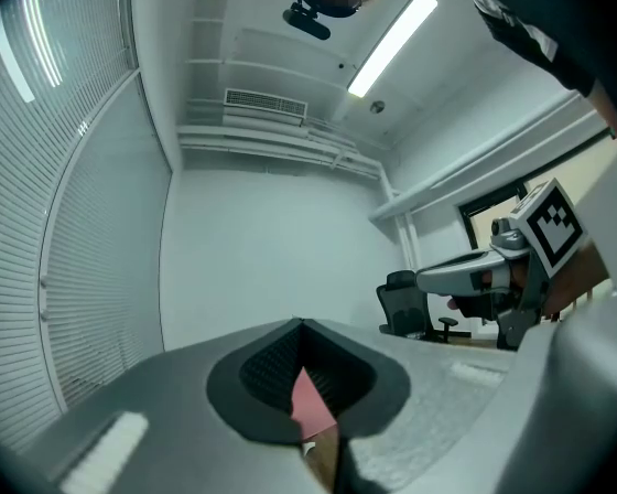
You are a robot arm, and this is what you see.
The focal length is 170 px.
the surface at <145, 289> distance from viewpoint: 84 centimetres
d(the surface at <404, 183>, the surface at <303, 237>): 171 centimetres
distance the surface at <338, 257> to the surface at <426, 170>: 169 centimetres
the surface at <289, 190> ↔ the surface at <145, 289> distance: 182 centimetres
depth reading for the surface at <426, 170>: 186 centimetres
the surface at <404, 183> camera range: 218 centimetres
the surface at <153, 277> depth estimate: 97 centimetres
